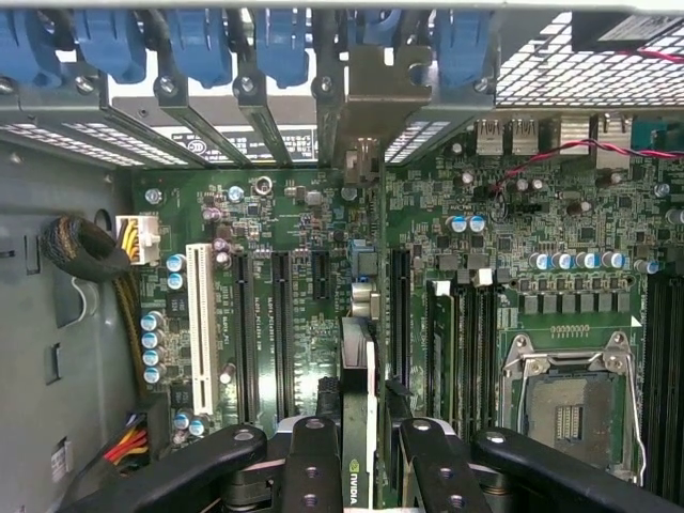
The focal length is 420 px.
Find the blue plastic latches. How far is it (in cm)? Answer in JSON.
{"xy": [204, 44], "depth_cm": 9.2}
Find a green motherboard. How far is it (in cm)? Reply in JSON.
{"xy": [290, 224], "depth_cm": 21.9}
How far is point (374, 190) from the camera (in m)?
0.22
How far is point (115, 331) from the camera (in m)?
0.21
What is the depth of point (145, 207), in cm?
21.4
